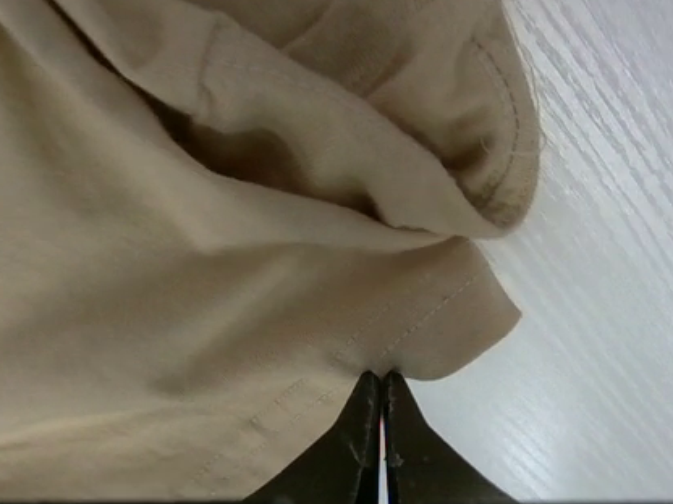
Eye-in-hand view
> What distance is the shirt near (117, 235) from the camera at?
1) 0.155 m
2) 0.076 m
1
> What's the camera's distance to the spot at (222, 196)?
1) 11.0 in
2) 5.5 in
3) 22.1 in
2
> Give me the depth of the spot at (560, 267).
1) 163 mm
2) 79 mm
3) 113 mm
1
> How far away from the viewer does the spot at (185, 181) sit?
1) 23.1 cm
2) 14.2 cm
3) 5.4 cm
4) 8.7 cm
2
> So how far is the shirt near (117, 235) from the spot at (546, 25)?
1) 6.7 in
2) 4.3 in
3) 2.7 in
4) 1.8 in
2
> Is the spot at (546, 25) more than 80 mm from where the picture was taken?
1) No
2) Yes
2
